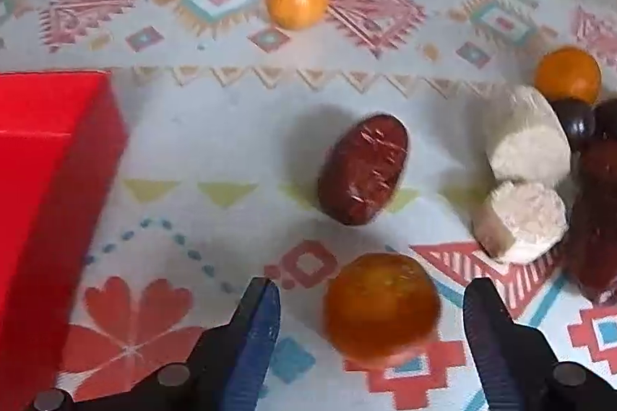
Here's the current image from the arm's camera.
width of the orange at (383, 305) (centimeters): 3.1
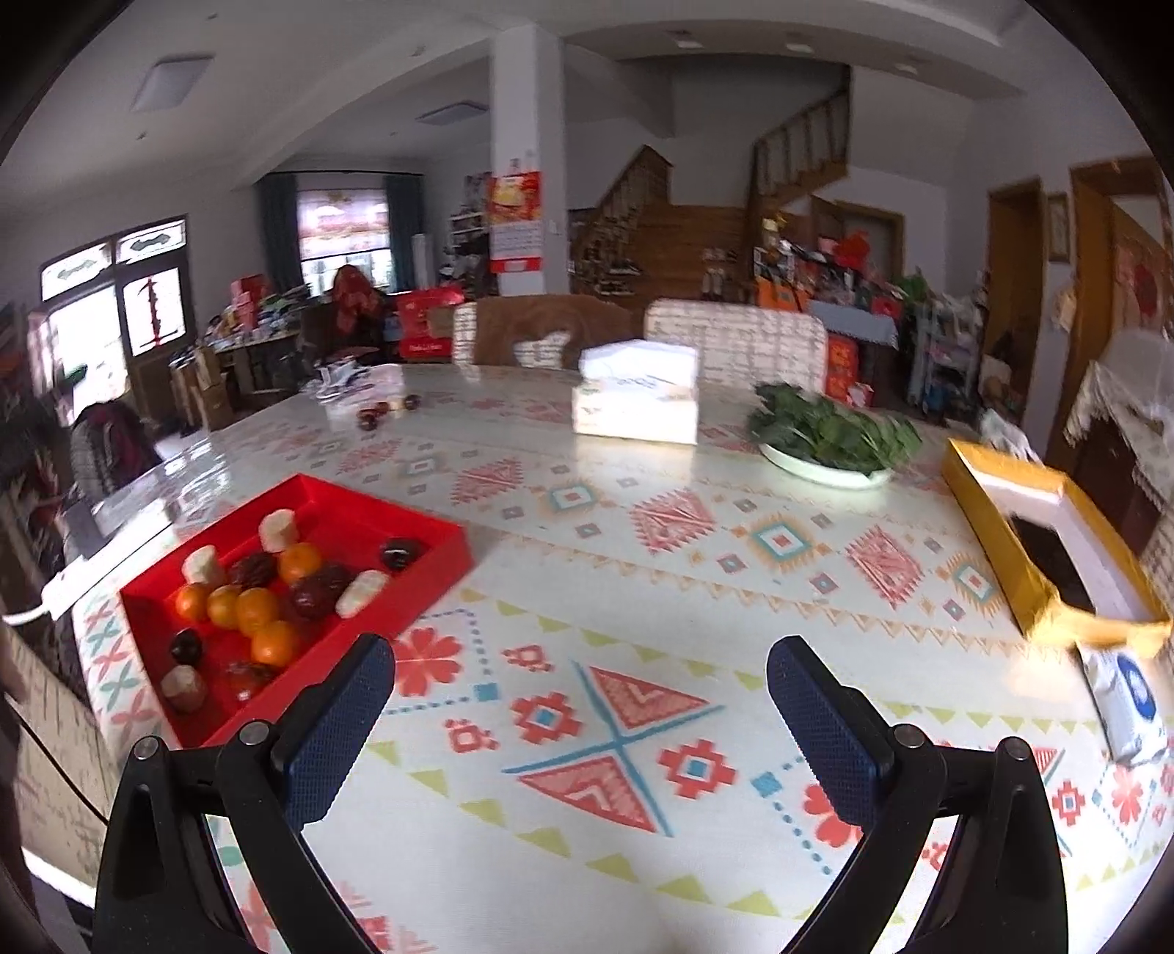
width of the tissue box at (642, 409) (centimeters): 6.8
